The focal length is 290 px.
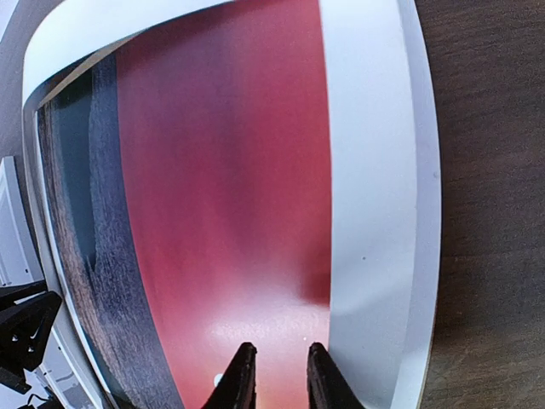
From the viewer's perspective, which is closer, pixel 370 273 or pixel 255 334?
pixel 370 273

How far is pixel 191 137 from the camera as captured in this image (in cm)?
11.6

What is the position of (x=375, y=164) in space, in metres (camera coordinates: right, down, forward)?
(0.030, -0.011, 0.083)

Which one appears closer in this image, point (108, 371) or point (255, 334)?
point (255, 334)

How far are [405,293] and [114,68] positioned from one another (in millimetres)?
176

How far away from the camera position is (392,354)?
3.51 inches

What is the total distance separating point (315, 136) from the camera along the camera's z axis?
93 millimetres

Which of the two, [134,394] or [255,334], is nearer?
[255,334]

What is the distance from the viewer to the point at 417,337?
0.09 meters

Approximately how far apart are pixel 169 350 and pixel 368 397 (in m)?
0.12

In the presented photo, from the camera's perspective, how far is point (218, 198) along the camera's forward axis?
11.4cm

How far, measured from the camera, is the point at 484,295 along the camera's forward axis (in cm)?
7.9

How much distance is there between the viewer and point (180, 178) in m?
0.12

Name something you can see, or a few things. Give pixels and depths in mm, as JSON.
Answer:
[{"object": "mat", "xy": [375, 169], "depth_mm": 83}]

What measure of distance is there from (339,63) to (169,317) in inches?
5.83

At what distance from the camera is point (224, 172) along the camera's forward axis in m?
0.11

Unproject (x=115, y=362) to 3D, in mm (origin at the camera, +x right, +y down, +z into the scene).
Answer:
(-141, 139, 198)

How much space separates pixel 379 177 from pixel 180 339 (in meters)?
0.14
